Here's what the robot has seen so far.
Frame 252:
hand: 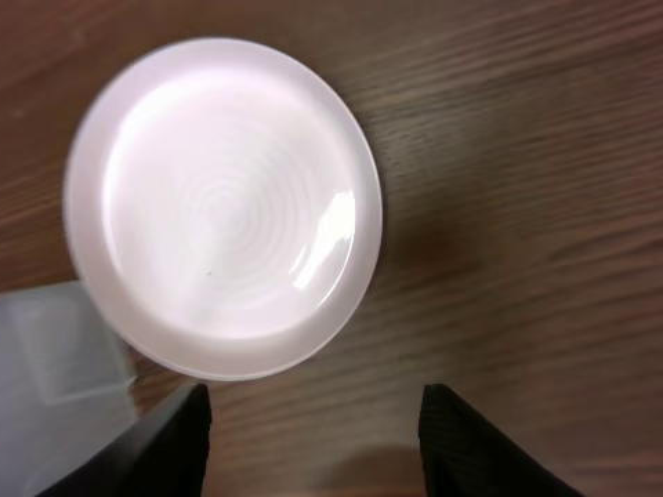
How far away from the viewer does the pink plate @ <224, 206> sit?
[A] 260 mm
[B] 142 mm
A
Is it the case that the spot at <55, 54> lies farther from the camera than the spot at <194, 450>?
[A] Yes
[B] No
A
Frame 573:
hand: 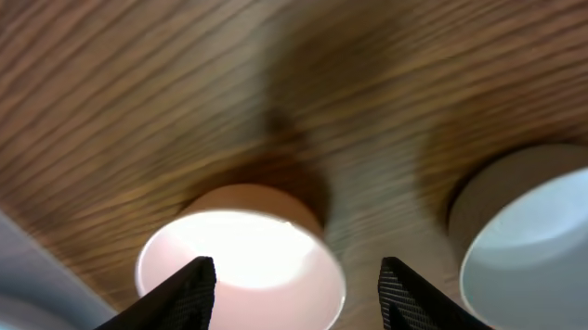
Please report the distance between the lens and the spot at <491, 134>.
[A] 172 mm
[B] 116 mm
A
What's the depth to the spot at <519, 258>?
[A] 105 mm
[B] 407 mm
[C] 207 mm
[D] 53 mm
C
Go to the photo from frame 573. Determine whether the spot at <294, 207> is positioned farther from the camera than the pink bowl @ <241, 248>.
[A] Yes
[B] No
B
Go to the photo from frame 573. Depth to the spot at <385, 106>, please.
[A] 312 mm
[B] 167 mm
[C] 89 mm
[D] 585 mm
B
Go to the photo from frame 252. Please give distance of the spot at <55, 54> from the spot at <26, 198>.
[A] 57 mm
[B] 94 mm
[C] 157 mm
B
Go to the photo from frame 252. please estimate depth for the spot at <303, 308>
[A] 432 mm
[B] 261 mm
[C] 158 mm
B
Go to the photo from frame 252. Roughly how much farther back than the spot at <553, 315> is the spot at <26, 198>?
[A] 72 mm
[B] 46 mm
B
